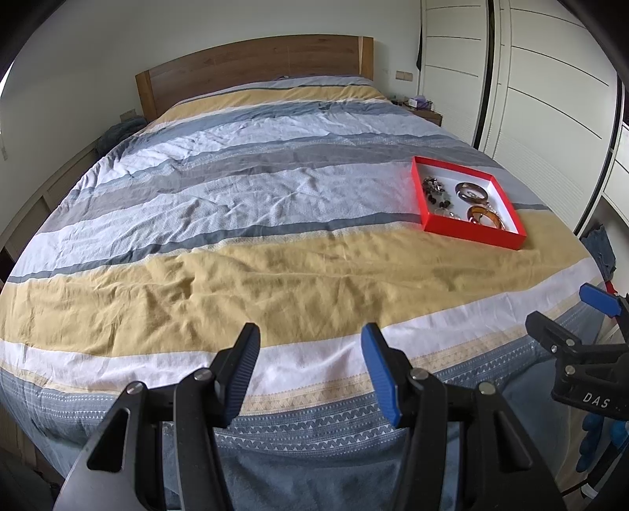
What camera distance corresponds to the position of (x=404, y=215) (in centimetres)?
37.1

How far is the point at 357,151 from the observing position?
21.68 inches

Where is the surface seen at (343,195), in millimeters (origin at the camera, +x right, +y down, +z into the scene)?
(56, -122, 412)

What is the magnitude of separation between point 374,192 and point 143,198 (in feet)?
1.72

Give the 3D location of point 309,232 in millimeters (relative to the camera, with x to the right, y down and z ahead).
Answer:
(-3, -47, 351)

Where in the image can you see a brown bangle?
[472, 192]

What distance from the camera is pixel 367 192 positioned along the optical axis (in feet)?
1.36

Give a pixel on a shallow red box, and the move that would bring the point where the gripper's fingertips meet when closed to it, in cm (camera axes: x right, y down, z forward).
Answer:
(472,232), offset (25.9, -8.6, 19.2)

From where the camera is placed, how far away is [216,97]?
45.22 inches

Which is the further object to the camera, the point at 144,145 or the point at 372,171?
the point at 144,145

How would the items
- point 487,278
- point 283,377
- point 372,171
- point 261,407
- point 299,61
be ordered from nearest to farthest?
1. point 261,407
2. point 283,377
3. point 487,278
4. point 372,171
5. point 299,61

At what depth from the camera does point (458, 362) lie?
0.639 ft

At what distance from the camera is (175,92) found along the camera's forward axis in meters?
1.27

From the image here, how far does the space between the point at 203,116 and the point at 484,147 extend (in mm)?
1768

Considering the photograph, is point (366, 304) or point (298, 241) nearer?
point (366, 304)

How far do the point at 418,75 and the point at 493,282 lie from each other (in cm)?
222.9

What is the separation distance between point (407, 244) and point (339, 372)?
206 mm

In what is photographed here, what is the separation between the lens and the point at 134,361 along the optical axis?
21.0 cm

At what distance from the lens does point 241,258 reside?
31.2 centimetres
